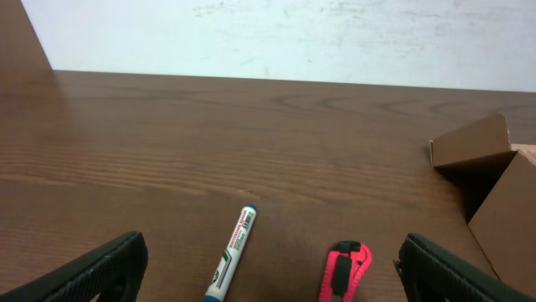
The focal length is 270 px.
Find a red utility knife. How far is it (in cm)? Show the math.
Location: (348, 262)
Endpoints: (325, 268), (360, 277)
Size in the image = sqrt((360 - 325)^2 + (277 - 268)^2) = 36 px
Physical size: about 3.1 cm
Distance from the camera = focal length * physical size / size in the image = 270 * 3.1 / 36 = 23.2 cm
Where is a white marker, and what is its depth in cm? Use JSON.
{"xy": [226, 271], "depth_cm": 22.8}
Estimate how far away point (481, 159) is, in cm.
27.2
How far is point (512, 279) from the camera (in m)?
0.22
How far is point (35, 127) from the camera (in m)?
0.43
